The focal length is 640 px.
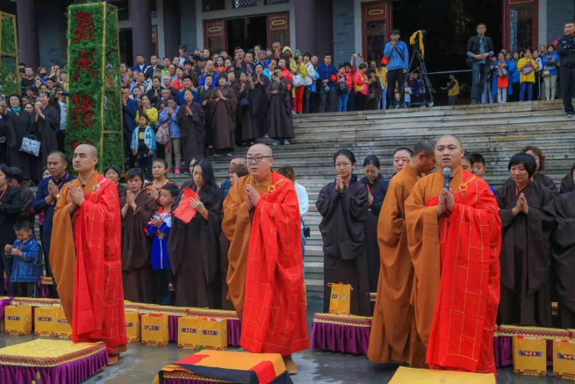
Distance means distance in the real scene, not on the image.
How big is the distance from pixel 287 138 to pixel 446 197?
8588 mm

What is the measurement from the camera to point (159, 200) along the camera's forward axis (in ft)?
24.7

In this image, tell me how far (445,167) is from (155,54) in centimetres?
1636

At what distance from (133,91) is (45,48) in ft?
31.5

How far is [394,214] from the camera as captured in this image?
5.14 metres

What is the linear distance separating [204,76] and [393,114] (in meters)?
3.89

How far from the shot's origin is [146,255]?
738cm

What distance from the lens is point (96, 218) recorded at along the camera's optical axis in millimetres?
5660

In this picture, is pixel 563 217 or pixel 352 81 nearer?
pixel 563 217

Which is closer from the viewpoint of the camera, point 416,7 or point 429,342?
point 429,342

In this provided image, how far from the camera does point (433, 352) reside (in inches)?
177

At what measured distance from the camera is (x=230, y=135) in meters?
12.2

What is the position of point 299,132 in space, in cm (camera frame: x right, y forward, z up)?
(24, 1337, 123)

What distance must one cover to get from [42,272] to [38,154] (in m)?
3.77

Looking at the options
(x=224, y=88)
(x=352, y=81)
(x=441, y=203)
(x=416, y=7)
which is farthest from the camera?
(x=416, y=7)

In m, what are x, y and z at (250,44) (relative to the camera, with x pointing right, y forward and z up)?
(-1.09, 18.94, 4.33)

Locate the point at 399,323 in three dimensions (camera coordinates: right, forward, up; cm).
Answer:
(89, 511, -105)

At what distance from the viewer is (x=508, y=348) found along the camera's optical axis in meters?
5.58

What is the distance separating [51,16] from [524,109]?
15.6 m

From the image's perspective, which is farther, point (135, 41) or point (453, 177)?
point (135, 41)

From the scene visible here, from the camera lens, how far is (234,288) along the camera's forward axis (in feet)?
18.3

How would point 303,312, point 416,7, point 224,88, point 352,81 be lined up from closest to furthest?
point 303,312, point 224,88, point 352,81, point 416,7

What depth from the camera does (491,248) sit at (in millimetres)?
4621
